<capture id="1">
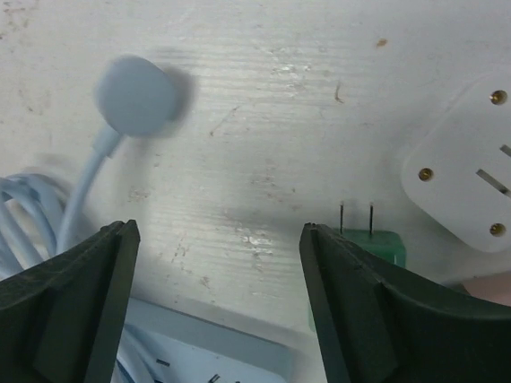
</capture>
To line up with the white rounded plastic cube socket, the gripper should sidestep right.
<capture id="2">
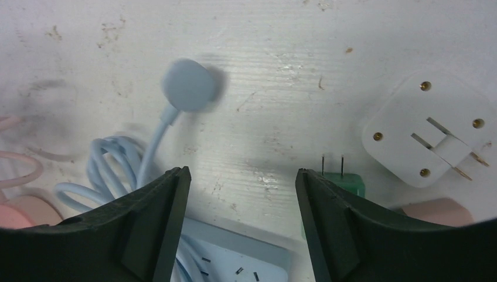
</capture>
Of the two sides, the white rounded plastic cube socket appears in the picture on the right.
